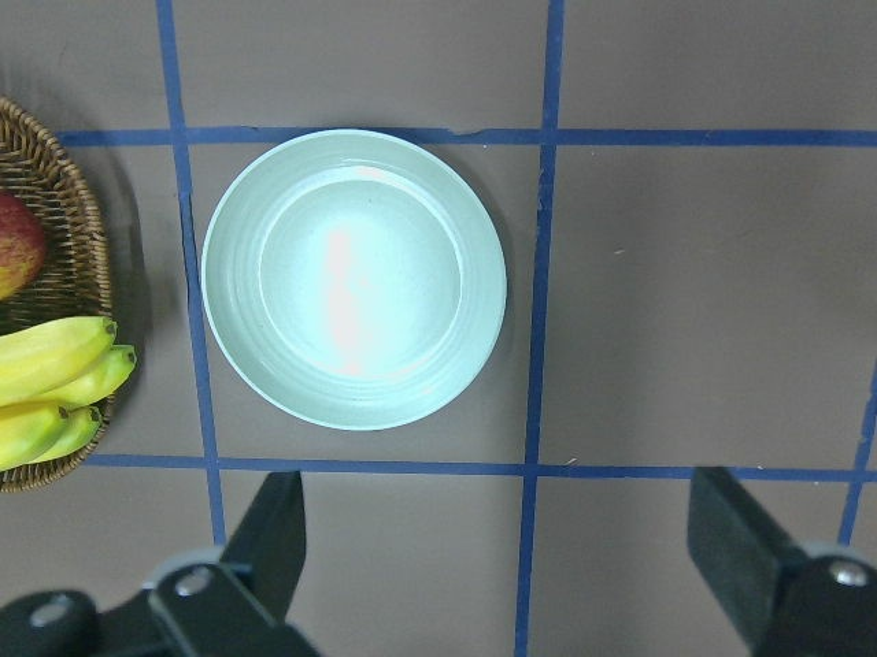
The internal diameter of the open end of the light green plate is 186 mm.
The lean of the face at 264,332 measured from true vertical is 68 deg.
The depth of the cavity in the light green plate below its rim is 19 mm.
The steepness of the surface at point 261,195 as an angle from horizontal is 31 deg.
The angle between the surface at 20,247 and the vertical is 10 deg.
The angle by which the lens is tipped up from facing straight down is 17 deg.
